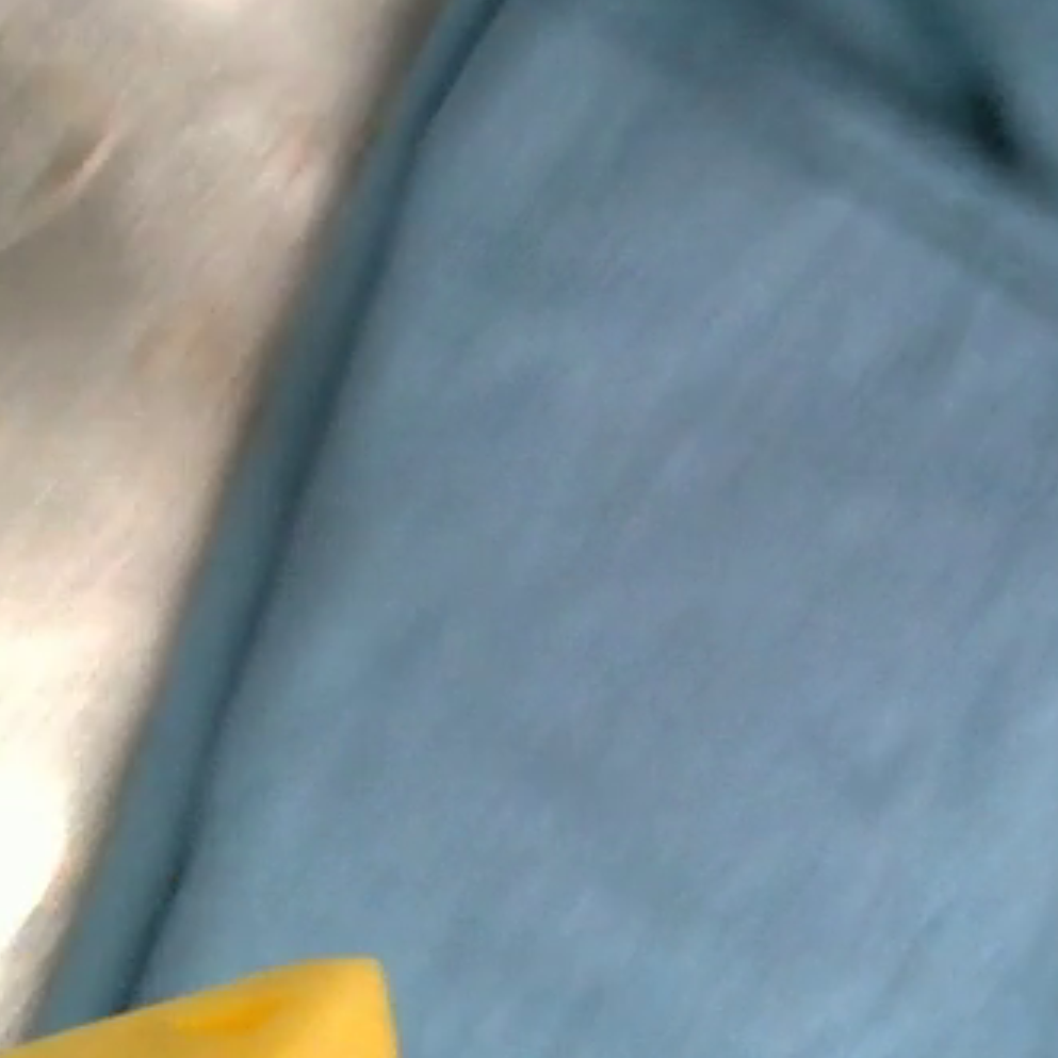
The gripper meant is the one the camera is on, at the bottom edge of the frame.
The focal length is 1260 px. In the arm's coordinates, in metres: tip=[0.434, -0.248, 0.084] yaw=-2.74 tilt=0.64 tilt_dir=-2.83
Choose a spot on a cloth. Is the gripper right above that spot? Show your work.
Cloth: at (928, 282)
Going straight down, the gripper lands at: (381, 648)
Error right in the picture ≈ 0.078 m
Error up in the picture ≈ 0.028 m
Picture right, in the arm's axes = (cos(yaw), sin(yaw)) = (cos(-2.74), sin(-2.74)) = (-0.920, -0.391)
Picture up, in the arm's axes = (-sin(yaw), cos(yaw)) = (0.391, -0.920)
Move = error right × picture right + error up × picture up = 0.078 × (-0.920, -0.391) + 0.028 × (0.391, -0.920) = (-0.061, -0.056) m
Target = tip + move = (0.434, -0.248) + (-0.061, -0.056) = (0.373, -0.304) m
Length of the move = √((-0.061)² + (-0.056)²) = 0.083 m
Lined up (within 0.02 m)? 0.083 ≥ 0.02, so no
